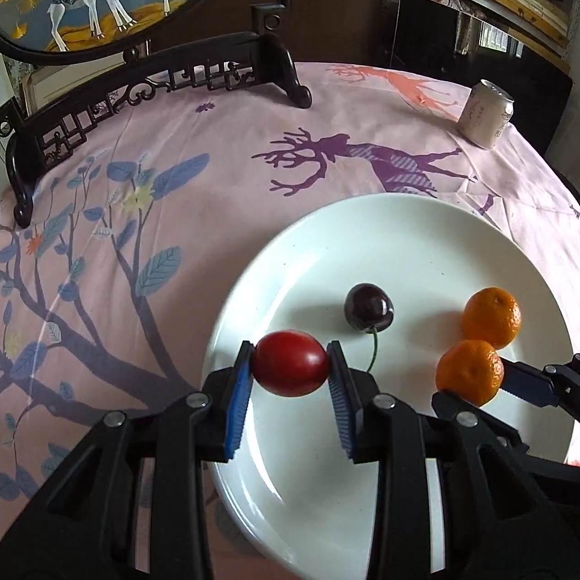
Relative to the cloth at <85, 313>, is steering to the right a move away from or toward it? away from
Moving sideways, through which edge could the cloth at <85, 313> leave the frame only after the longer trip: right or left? right
